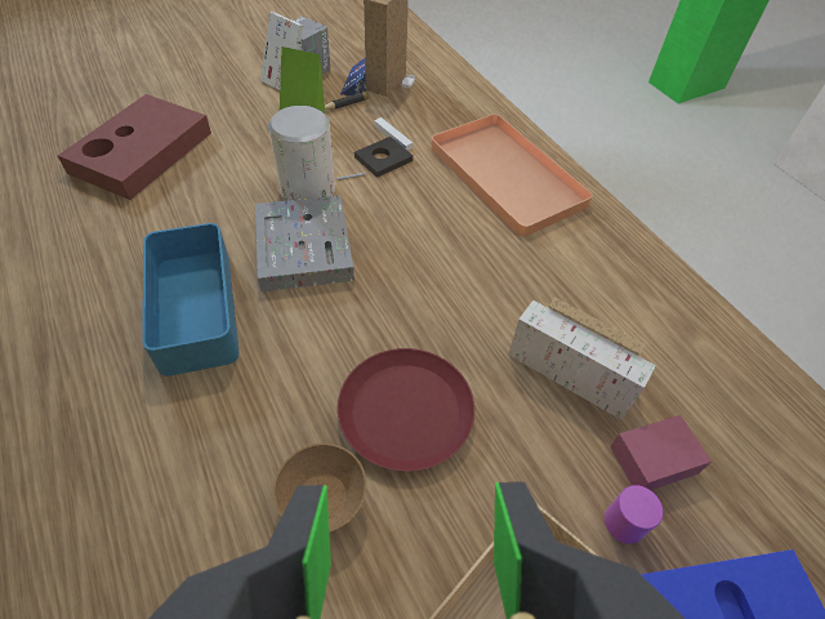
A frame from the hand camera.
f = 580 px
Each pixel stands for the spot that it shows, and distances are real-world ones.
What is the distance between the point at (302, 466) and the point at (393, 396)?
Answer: about 4.6in
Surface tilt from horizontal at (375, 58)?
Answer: about 90°
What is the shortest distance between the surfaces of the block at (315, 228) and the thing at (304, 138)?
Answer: about 0.2in
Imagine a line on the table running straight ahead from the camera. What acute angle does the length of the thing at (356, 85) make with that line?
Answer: about 7°
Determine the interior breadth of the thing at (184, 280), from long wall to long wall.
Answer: about 3.1in
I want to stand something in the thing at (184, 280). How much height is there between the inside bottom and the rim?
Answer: about 1.8in
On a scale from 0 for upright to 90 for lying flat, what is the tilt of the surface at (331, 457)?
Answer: about 34°
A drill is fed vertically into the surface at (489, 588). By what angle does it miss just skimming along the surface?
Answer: about 90°
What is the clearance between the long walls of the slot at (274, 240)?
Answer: about 0.9in
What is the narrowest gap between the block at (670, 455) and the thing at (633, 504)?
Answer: about 0.5in
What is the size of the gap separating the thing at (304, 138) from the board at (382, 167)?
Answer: about 2.2in
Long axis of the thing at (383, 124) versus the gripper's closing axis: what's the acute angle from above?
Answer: about 52°
